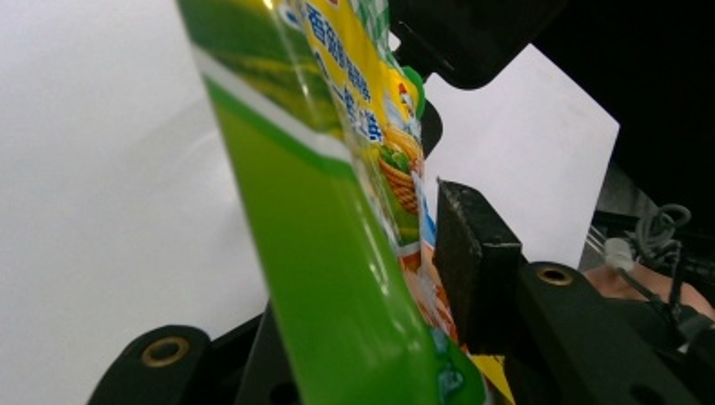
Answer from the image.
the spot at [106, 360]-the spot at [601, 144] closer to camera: spot at [106, 360]
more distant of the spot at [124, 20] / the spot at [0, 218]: spot at [124, 20]
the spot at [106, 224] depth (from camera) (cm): 20.2
